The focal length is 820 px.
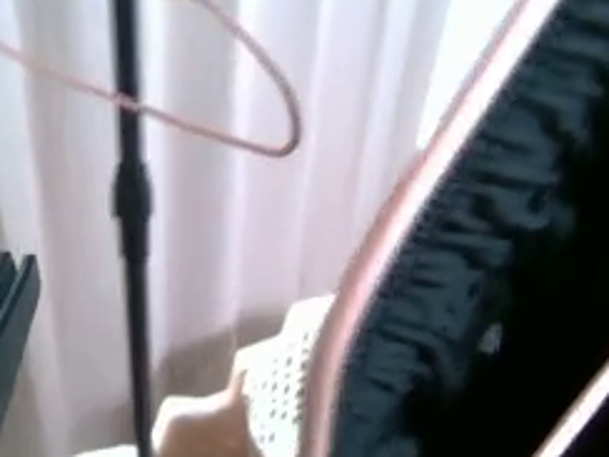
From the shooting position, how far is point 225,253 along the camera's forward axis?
1259 mm

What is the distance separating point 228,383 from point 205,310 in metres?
0.24

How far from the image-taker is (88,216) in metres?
0.96

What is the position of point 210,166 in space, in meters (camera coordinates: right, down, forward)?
(-0.132, -0.084, 1.135)

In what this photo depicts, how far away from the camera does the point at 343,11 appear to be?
3.959 feet

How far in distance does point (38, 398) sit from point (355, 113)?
2.244 ft

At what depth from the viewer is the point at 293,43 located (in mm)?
1151

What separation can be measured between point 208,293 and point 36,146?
478 millimetres

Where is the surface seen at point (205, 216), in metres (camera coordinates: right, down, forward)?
(-0.144, -0.016, 1.175)

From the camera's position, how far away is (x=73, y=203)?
93.6cm

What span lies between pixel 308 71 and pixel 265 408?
1.617 feet

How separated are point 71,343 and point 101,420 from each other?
0.654ft

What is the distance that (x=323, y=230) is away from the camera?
57.95 inches

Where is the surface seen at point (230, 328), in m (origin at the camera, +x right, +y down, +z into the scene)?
(-0.129, 0.173, 1.382)

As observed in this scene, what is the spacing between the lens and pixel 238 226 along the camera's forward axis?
49.10 inches

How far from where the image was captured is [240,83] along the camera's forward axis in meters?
1.10

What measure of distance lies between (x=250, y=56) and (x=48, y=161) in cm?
32.9

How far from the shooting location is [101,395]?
1.16m
